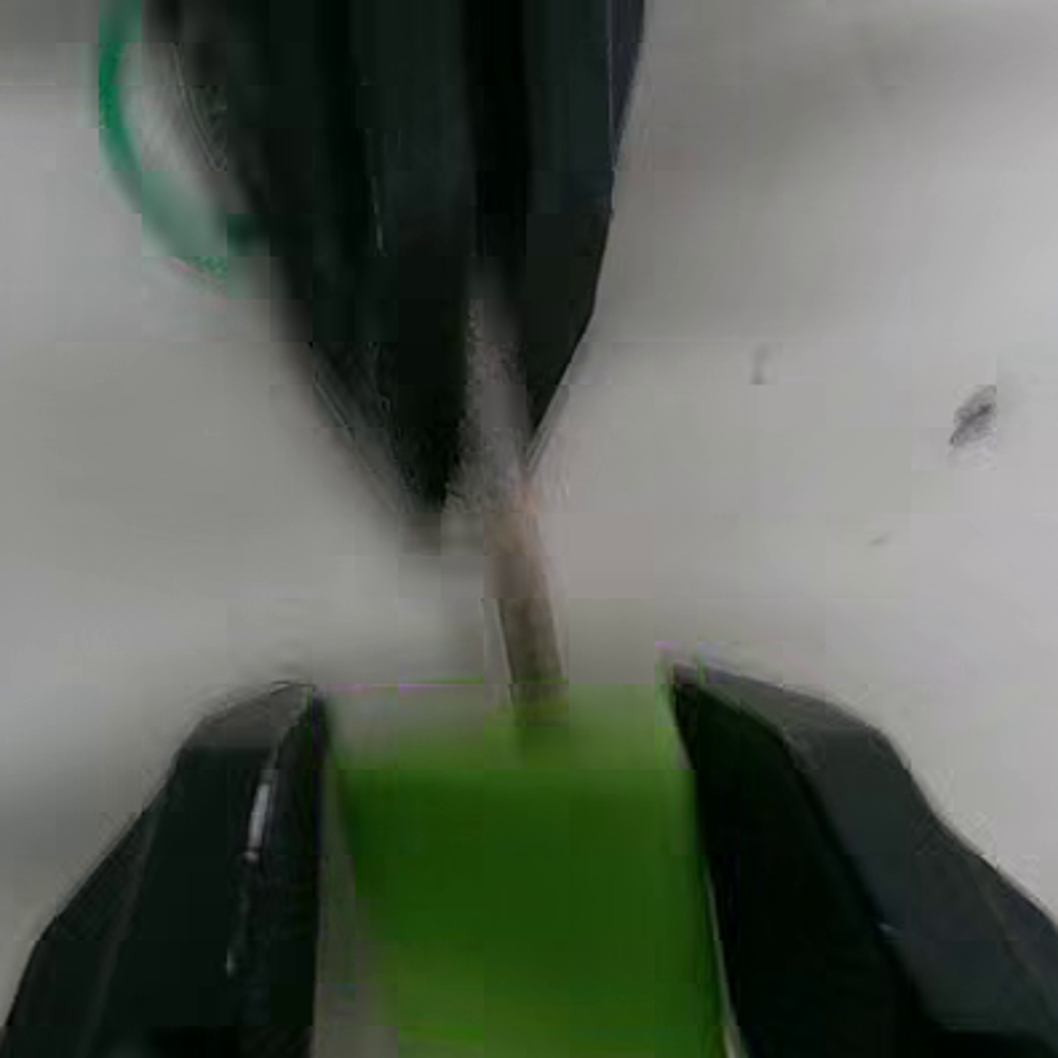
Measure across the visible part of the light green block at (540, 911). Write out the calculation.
Actual size ≈ 2.9 cm
Edges: (361, 937), (707, 887)
Apparent size = √((707 − 361)² + (937 − 887)²) = 350 px
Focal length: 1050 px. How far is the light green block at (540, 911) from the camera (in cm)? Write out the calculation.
Distance from the camera = focal length × actual size ÷ apparent size = 1050 × 2.9 ÷ 350 = 8.7 cm
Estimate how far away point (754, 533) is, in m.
0.101
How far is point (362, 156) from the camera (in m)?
0.075
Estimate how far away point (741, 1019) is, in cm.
7.9
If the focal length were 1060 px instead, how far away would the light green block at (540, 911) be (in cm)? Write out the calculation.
Distance from the camera = focal length × actual size ÷ apparent size = 1060 × 2.9 ÷ 350 = 8.8 cm
